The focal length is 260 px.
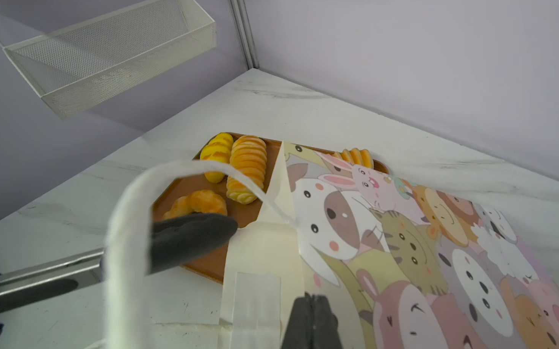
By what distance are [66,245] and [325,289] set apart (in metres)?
0.53

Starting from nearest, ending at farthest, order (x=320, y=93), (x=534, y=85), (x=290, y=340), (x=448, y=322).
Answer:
(x=290, y=340), (x=448, y=322), (x=534, y=85), (x=320, y=93)

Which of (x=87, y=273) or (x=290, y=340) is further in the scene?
(x=87, y=273)

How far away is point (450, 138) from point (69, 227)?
738 millimetres

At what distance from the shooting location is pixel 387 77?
1.672ft

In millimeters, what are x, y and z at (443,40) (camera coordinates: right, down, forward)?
(278, -212, 392)

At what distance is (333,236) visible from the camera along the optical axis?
0.14 metres

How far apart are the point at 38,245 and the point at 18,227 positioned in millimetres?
84

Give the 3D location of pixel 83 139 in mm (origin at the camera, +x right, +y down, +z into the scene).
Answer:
(-438, -77, 632)

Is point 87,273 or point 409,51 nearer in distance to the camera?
point 87,273

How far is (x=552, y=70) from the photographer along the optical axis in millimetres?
310

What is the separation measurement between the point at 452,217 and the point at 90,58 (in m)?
0.69

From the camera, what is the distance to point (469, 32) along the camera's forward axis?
358mm

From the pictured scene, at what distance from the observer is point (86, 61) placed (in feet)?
1.83

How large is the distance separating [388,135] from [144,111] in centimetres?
60.0

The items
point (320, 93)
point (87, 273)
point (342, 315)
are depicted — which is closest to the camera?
point (342, 315)

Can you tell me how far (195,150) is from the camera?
58.5cm

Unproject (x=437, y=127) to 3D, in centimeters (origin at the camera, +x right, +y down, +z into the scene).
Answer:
(32.7, -9.1, 48.7)

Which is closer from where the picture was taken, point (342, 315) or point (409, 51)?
point (342, 315)

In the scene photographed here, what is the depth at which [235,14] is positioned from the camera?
0.73m

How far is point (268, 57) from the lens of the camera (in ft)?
2.55

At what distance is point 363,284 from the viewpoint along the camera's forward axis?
0.13 metres

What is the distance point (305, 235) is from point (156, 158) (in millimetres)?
537
